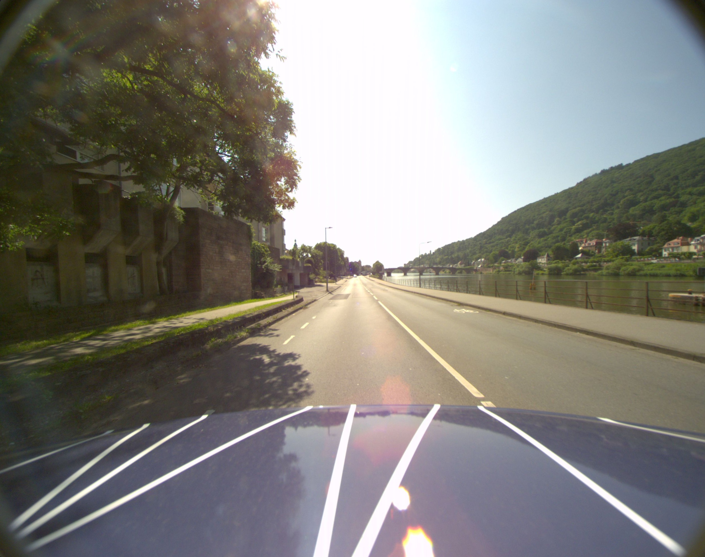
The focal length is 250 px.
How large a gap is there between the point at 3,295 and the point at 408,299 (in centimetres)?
1781

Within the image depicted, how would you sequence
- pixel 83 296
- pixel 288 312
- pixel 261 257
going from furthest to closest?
1. pixel 261 257
2. pixel 288 312
3. pixel 83 296

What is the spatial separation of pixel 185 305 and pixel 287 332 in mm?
6261

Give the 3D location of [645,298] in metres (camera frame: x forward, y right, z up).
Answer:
(7.36, 8.67, -0.50)

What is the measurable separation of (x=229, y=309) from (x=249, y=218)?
746 cm

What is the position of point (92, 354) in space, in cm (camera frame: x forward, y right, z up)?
(501, -529, -148)

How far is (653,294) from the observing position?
725cm

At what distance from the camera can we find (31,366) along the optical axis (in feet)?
14.3

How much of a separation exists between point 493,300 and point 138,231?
17.4 m

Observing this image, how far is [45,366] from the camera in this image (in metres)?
4.31

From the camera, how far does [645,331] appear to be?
643cm

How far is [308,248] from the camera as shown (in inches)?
2049

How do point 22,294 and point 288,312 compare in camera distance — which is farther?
point 288,312

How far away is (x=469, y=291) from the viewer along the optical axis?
63.1ft

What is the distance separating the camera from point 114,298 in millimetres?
8926

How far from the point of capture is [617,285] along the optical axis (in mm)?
8200

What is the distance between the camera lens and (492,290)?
1570 centimetres

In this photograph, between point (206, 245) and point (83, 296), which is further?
point (206, 245)

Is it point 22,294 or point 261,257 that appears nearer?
point 22,294

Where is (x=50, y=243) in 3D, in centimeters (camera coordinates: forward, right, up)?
(646, -792, 98)

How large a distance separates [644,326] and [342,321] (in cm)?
896

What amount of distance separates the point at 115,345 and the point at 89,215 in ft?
16.5

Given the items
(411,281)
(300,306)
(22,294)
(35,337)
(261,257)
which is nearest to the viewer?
(35,337)
